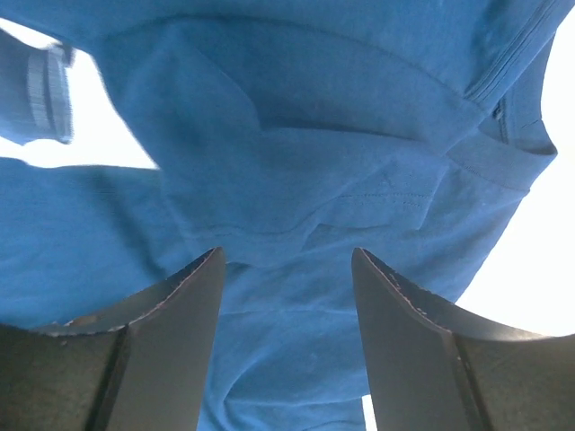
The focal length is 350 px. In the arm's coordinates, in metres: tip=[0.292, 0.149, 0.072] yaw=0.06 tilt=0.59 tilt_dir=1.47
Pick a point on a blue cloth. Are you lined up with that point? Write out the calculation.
Blue cloth: pixel (312, 130)
Going straight down, the gripper lands at: (275, 219)
Offset right in the image ≈ 0.020 m
Offset up in the image ≈ 0.051 m
Image right, in the arm's axes = (cos(yaw), sin(yaw)) = (cos(0.06), sin(0.06)) = (0.998, 0.060)
Image up, in the arm's axes = (-sin(yaw), cos(yaw)) = (-0.060, 0.998)
Move = offset right · image right + offset up · image up = 0.020 · (0.998, 0.060) + 0.051 · (-0.060, 0.998) = (0.017, 0.052) m
Goal = tip + move = (0.292, 0.149) + (0.017, 0.052) = (0.309, 0.201) m
Length of the move = √(0.017² + 0.052²) = 0.055 m
Lined up (within 0.02 m)? 0.055 ≥ 0.02, so no
